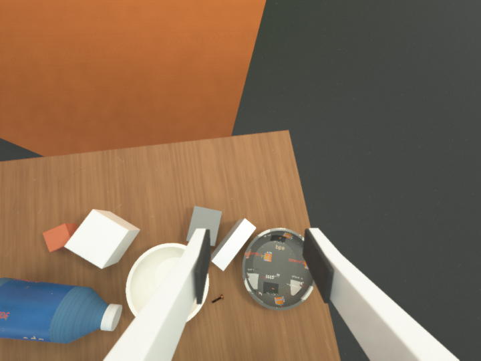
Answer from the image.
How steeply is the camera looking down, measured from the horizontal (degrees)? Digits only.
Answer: 76
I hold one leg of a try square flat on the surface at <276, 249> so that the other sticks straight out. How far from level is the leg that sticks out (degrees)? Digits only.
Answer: 90
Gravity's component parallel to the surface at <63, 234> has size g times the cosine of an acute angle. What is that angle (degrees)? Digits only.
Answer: 89
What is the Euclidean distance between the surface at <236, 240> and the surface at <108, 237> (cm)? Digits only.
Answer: 17.0
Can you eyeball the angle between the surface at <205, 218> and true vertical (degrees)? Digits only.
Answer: 90
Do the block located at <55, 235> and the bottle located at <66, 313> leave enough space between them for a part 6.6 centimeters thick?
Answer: No
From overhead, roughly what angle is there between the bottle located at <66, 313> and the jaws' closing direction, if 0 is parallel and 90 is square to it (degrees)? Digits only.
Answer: 9
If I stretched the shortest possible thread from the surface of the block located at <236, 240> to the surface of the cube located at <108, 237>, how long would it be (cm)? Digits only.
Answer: 11.9
